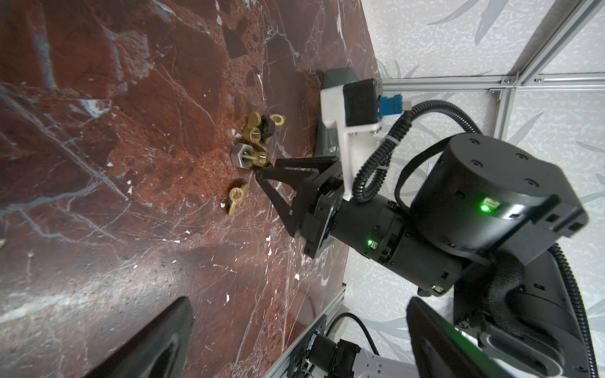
Prompt: How much distance lies between the spot at pixel [151, 74] and the spot at pixel [518, 285], point to point in mm? Number only.
Response: 296

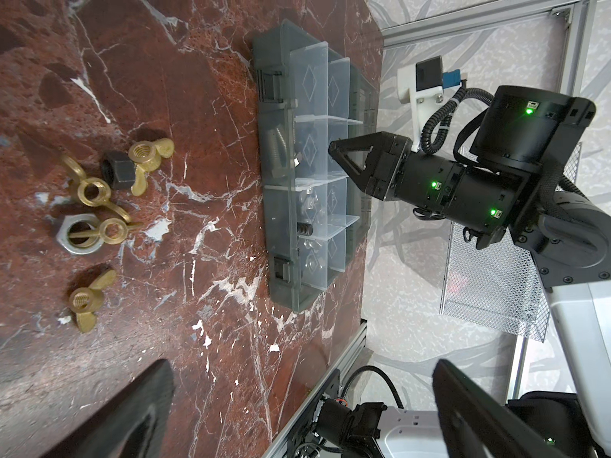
Prompt: How much distance lies between the spot at pixel [598, 136] and the spot at pixel [468, 31], point to point in mm? Number only.
Response: 330

